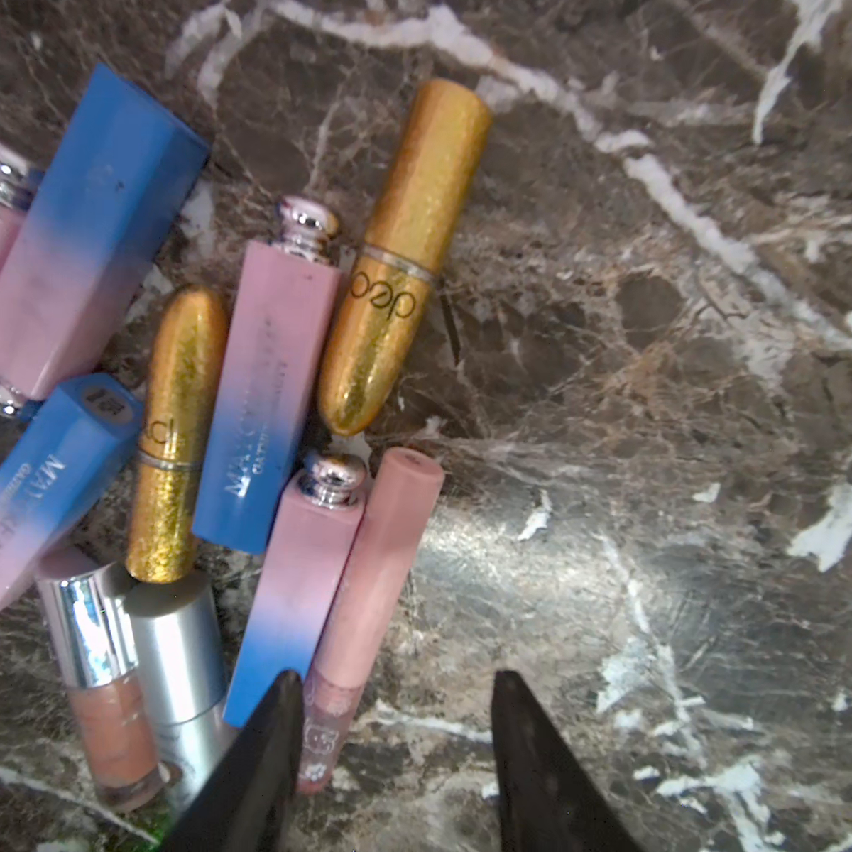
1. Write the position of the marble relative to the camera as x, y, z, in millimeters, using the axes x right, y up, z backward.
(89, 9, -122)
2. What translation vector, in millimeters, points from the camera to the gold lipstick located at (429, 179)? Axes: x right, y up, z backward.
(7, 48, -100)
